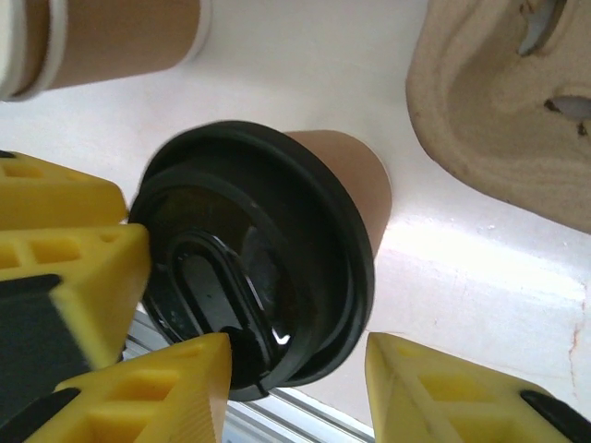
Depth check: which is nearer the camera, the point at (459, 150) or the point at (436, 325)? point at (459, 150)
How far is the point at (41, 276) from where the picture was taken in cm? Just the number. 8.0
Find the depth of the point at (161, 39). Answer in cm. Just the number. 16.6
